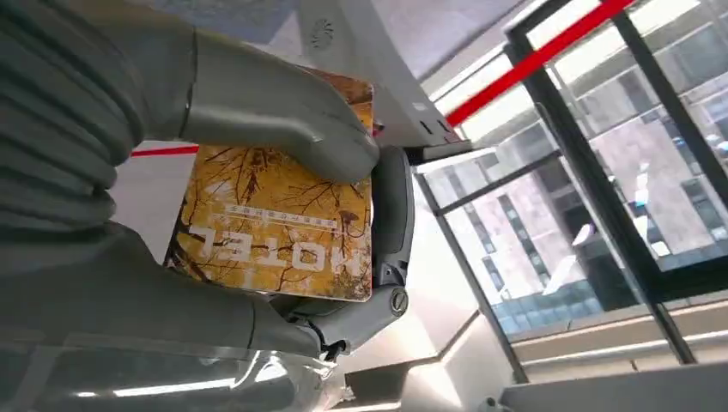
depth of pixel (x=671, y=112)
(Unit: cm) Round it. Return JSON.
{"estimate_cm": 264}
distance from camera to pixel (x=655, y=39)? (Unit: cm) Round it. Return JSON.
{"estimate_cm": 263}
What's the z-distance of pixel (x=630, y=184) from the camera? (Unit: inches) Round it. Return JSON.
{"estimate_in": 115}
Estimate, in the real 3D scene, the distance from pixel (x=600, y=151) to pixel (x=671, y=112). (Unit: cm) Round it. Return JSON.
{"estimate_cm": 51}
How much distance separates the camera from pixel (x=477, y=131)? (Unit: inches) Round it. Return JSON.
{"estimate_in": 142}
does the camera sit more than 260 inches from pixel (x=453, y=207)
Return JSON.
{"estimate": false}
